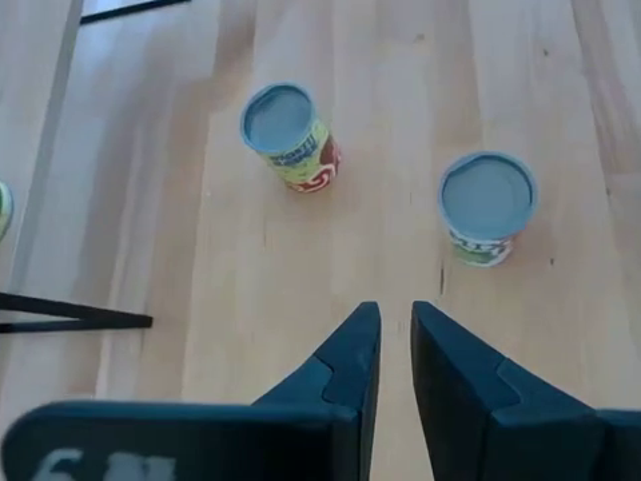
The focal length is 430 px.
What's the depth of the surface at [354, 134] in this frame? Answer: 425 millimeters
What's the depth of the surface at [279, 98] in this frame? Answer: 364 millimeters
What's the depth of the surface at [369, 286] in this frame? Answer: 377 millimeters
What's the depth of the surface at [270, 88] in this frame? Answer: 365 millimeters
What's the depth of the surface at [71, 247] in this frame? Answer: 489 millimeters
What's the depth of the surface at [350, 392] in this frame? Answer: 62 millimeters
